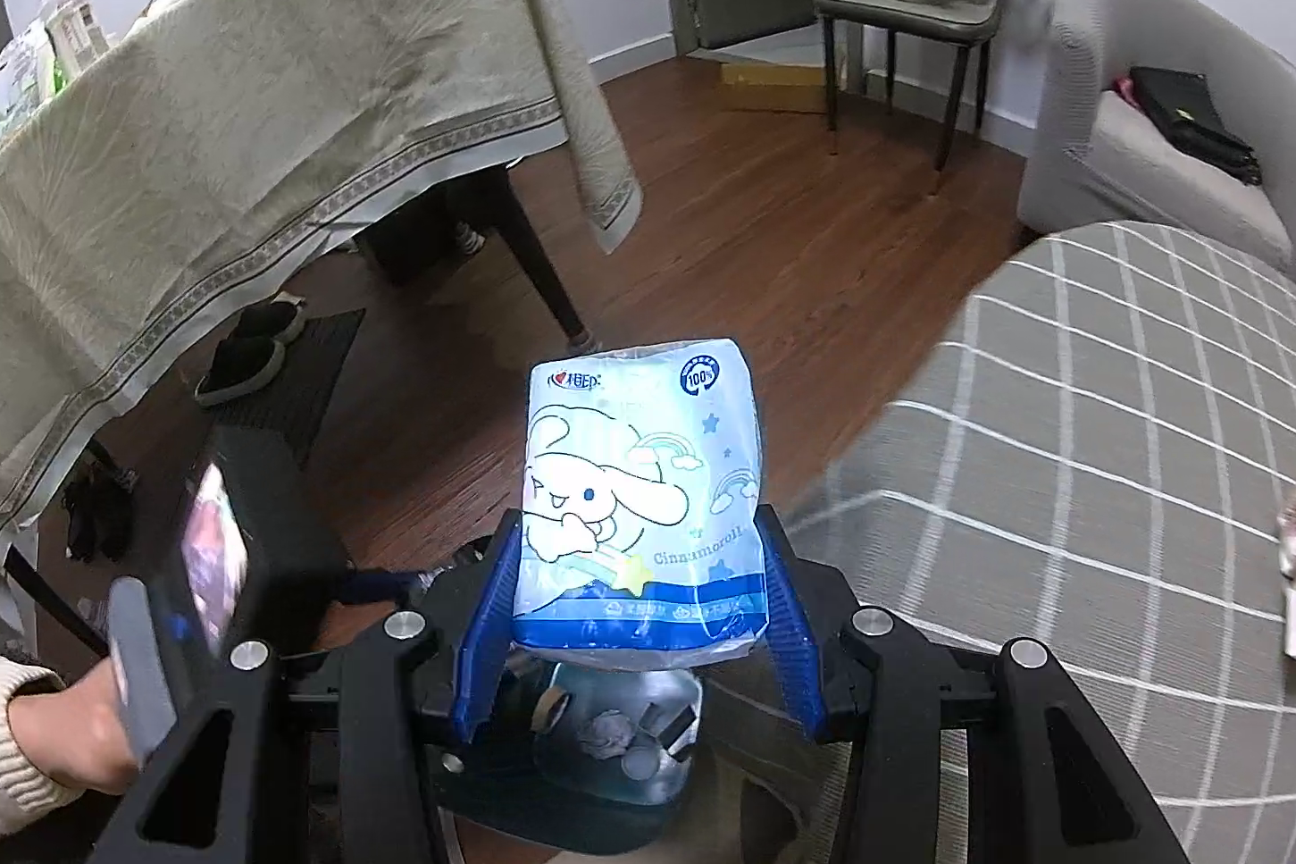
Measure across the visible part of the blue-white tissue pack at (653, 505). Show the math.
True size ~ 4.9 cm
Endpoints: (522, 511), (757, 502)
Apparent size = sqrt((757 - 522)**2 + (511 - 502)**2) = 235 px
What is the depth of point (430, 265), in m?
1.191
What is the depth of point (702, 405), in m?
0.125
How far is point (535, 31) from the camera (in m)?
0.436
